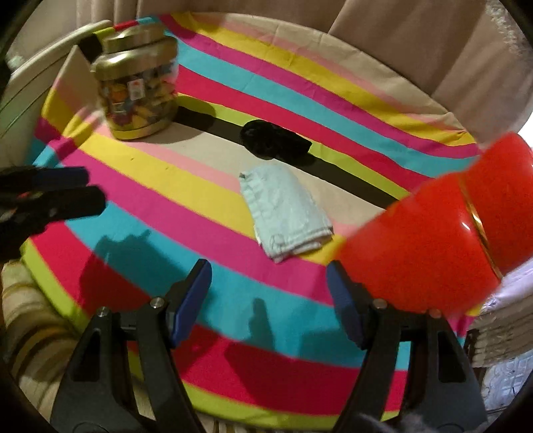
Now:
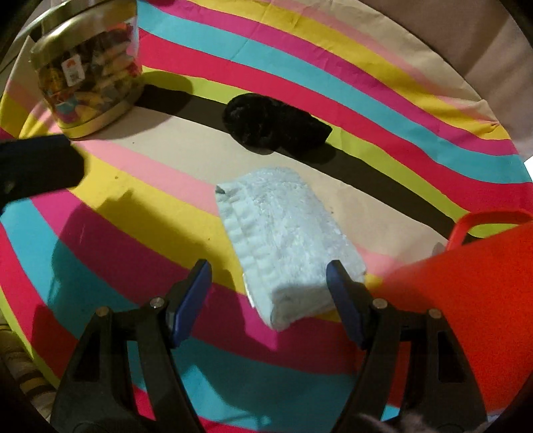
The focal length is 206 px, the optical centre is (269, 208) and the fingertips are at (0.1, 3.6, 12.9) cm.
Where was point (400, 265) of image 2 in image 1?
[361, 230]
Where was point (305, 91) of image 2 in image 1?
[297, 116]
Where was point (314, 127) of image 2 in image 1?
[299, 142]
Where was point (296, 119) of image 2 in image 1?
[287, 137]
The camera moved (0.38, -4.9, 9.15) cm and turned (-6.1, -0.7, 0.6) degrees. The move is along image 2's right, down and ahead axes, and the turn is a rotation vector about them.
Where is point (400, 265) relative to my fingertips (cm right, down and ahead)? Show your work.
Same point in image 1: (361, 230)
Lens distortion: too large to triangulate
Depth ≈ 16.6 cm
Right of the camera ≈ 12.8 cm
Down from the camera ≈ 5.6 cm
From the fingertips = (right, down, depth) − fingertips = (12.8, 5.6, 16.6) − (0.1, 3.6, 12.9) = (12.7, 2.0, 3.7) cm
Between the fingers? no
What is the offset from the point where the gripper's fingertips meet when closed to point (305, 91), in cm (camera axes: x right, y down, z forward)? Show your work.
Same point in image 1: (297, 116)
Lens distortion: too large to triangulate
Depth ≈ 26.1 cm
Right of the camera ≈ 5.3 cm
Down from the camera ≈ -17.0 cm
From the fingertips = (right, down, depth) − fingertips = (5.3, -17.0, 26.1) − (0.1, 3.6, 12.9) = (5.2, -20.6, 13.2) cm
Between the fingers? no
